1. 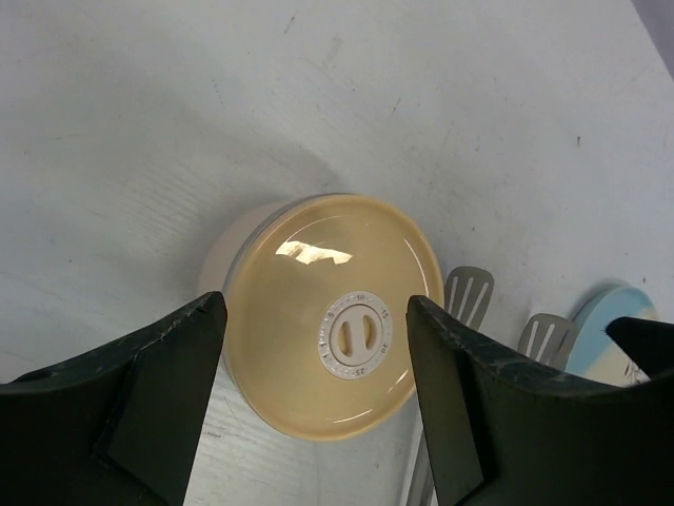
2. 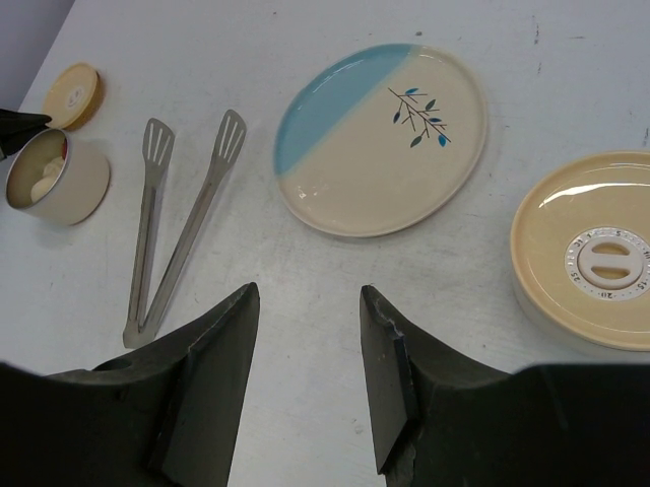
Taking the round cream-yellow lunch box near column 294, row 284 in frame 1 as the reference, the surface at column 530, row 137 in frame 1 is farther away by 17.7 centimetres.
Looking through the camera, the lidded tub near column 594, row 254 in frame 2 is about 22.2 centimetres away.
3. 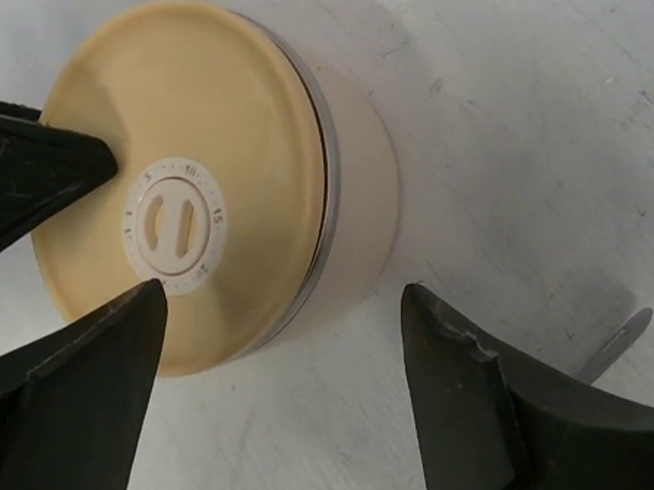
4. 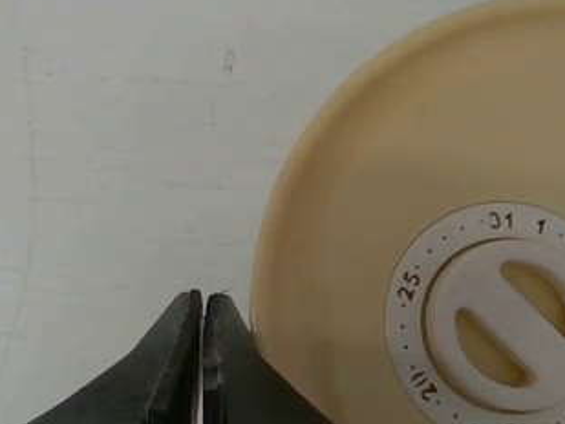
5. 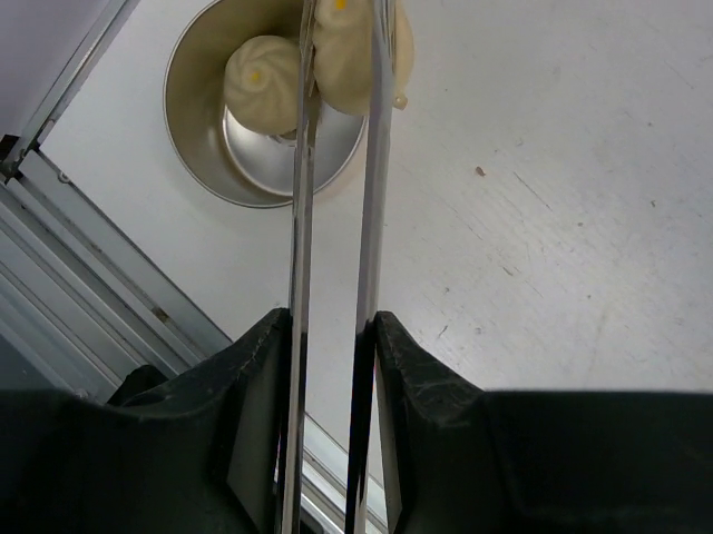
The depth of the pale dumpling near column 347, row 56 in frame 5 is 14.7 centimetres.
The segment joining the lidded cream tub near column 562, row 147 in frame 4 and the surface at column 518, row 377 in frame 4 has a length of 4.2 centimetres.
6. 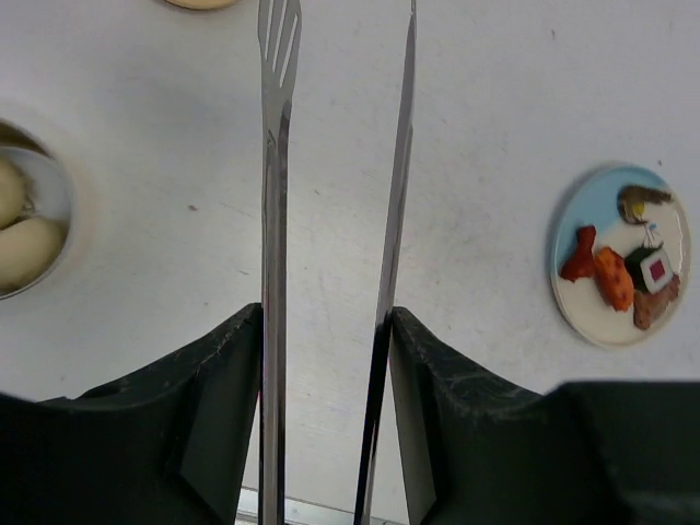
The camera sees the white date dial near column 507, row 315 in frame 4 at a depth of 13.2 centimetres.
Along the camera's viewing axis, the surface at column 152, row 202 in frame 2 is 48.3 centimetres out.
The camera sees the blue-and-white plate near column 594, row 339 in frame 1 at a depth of 41.6 centimetres.
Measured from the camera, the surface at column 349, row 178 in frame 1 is 27.1 centimetres away.
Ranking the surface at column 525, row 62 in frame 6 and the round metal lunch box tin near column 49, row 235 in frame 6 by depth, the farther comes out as the surface at column 525, row 62 in frame 6.
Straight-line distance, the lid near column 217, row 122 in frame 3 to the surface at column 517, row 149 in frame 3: 10.1 centimetres.
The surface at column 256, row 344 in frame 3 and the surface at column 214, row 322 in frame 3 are 1.4 centimetres apart.
